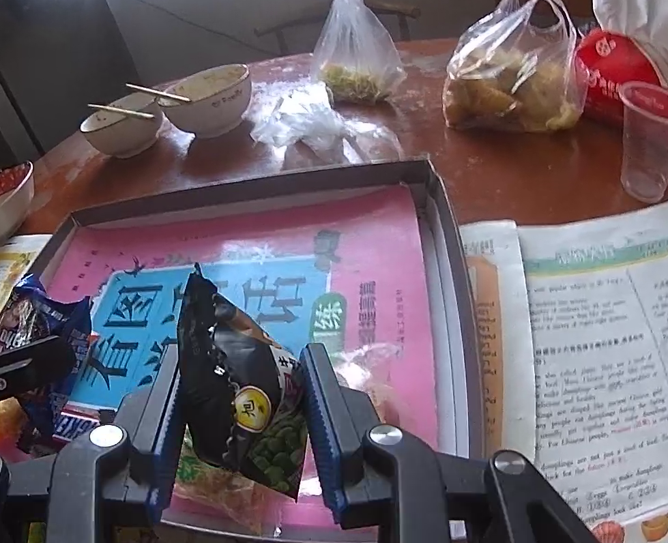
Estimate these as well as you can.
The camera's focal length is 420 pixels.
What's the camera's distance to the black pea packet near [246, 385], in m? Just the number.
0.089
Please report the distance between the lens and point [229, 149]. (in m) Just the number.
0.426
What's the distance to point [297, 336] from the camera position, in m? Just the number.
0.225
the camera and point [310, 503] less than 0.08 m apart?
no
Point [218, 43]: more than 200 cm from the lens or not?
no
